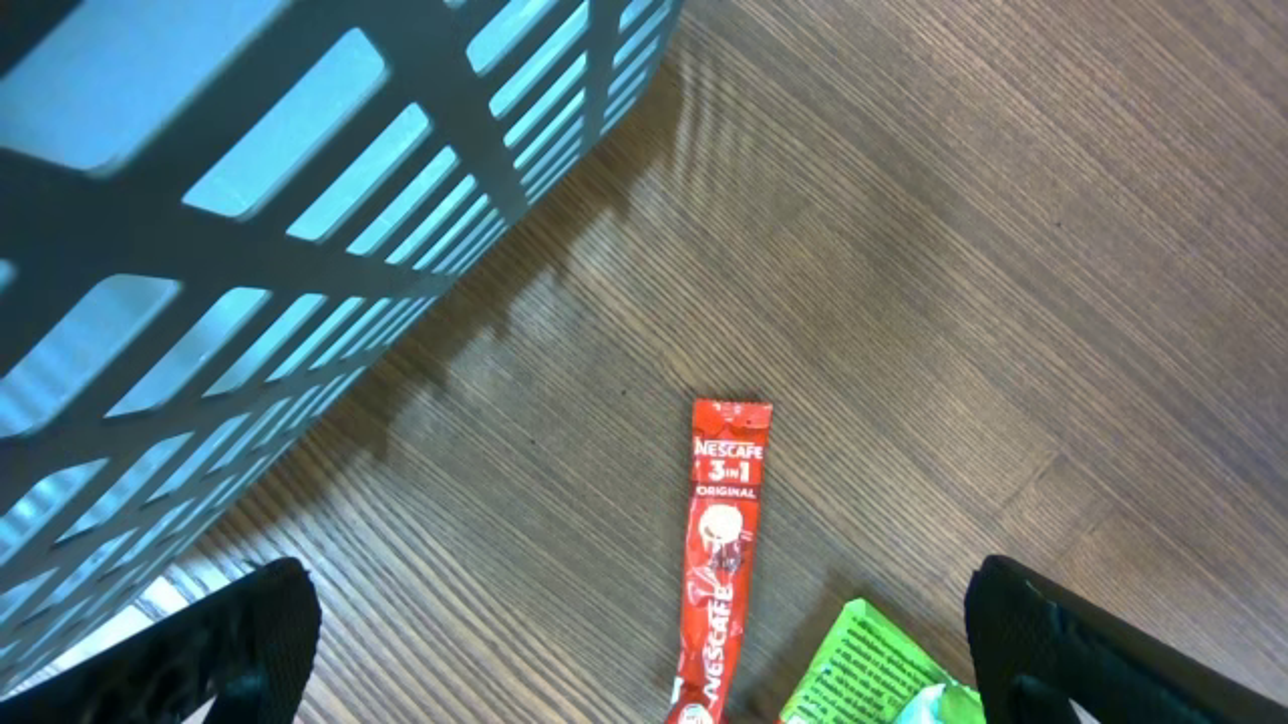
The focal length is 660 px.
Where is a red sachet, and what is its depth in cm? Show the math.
Position in the image: (731, 423)
Opposite edges: (684, 559), (752, 568)
Size in the image = sqrt((752 - 684)**2 + (568 - 559)**2) = 69 px
Actual size ~ 3.0 cm
Depth = focal length * actual size / size in the image = 660 * 3.0 / 69 = 28.7 cm
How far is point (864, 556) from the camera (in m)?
0.296
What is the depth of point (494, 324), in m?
0.287
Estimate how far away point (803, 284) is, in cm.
29.3
